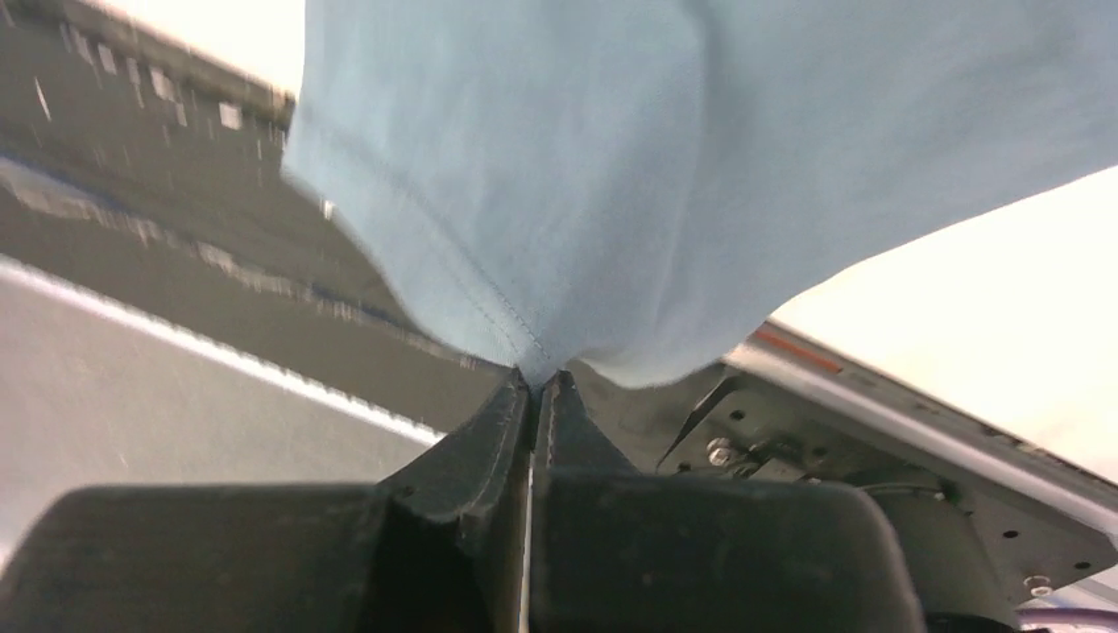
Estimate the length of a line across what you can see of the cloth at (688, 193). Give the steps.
Real size ≈ 23.1 cm
Edges: (313, 193), (1038, 193)
Size in pixels = 1038 - 313 = 725 px
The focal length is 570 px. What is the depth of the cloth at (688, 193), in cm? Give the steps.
Distance = focal length × real size / size in pixels = 570 × 23.1 / 725 = 18.2 cm
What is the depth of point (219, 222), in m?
0.217
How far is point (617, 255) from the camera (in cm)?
18.4
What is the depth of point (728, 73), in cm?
15.8
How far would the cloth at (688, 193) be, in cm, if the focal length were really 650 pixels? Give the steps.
Distance = focal length × real size / size in pixels = 650 × 23.1 / 725 = 20.7 cm
